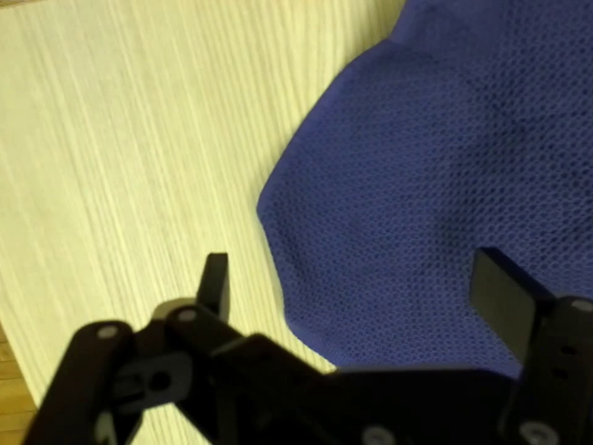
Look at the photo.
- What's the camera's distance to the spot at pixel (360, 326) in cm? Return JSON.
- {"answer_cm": 34.4}
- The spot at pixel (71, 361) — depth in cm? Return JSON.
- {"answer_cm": 9.4}
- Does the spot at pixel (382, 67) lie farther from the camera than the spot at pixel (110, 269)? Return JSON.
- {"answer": false}
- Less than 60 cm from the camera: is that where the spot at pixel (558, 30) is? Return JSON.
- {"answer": true}
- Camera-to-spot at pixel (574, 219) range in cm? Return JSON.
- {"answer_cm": 29.1}
